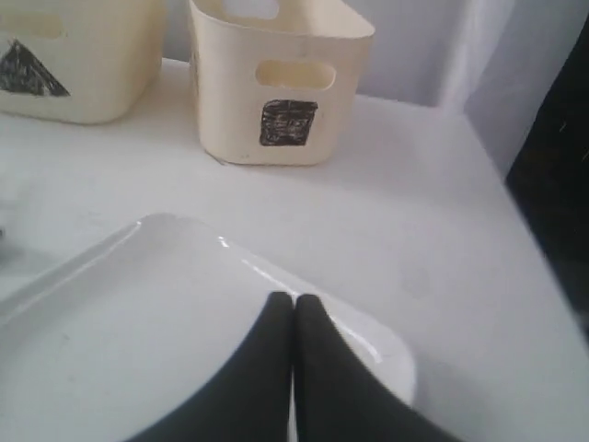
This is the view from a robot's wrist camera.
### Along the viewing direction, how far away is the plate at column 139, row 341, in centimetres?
30.5 cm

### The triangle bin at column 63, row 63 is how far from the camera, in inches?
18.0 in

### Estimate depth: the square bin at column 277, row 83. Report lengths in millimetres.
485 mm

